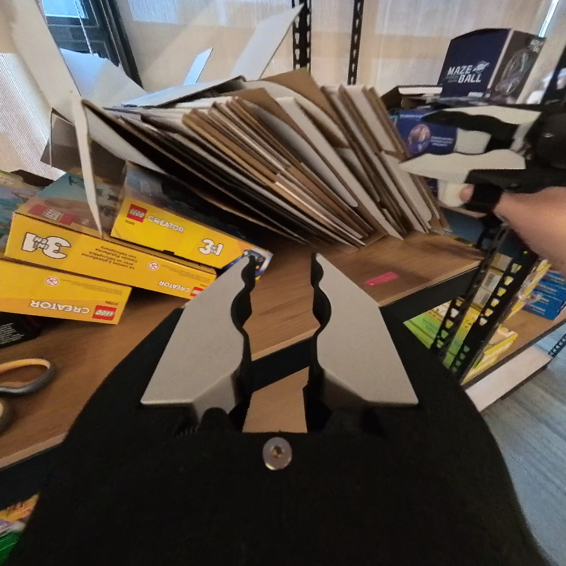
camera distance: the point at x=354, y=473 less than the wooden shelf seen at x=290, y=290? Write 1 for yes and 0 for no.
1

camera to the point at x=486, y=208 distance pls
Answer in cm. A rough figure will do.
That's 24 cm.

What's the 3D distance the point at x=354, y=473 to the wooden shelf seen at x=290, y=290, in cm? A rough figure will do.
30 cm

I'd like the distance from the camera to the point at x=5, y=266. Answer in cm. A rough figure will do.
23 cm or so.

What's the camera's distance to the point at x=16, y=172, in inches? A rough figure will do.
Somewhere near 16 in.

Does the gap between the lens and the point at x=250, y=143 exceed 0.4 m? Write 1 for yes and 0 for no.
0

